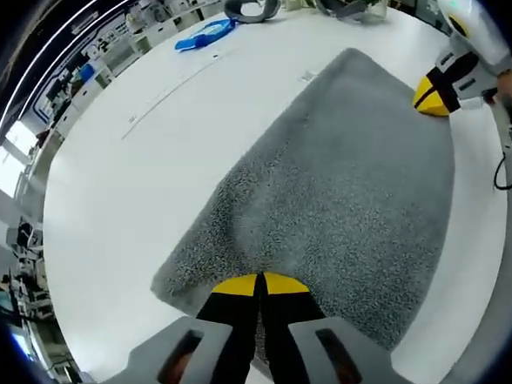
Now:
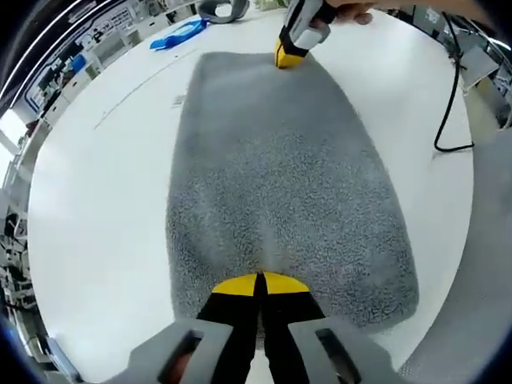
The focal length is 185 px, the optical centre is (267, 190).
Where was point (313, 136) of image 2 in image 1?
[418, 157]
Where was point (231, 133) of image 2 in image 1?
[344, 151]
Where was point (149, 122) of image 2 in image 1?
[209, 129]
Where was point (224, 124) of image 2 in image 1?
[330, 138]
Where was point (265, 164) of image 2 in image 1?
[390, 187]
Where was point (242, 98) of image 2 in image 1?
[337, 109]
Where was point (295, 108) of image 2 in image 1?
[395, 125]
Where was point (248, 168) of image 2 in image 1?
[377, 192]
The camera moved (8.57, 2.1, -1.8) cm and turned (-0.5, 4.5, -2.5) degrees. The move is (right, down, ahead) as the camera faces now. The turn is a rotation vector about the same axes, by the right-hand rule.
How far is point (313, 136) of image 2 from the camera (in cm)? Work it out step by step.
Same point in image 1: (418, 157)
Lens distortion: too large to triangulate
Depth ≈ 14.8 cm
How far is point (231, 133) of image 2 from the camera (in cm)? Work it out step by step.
Same point in image 1: (344, 151)
Lens distortion: too large to triangulate
Depth ≈ 16.1 cm
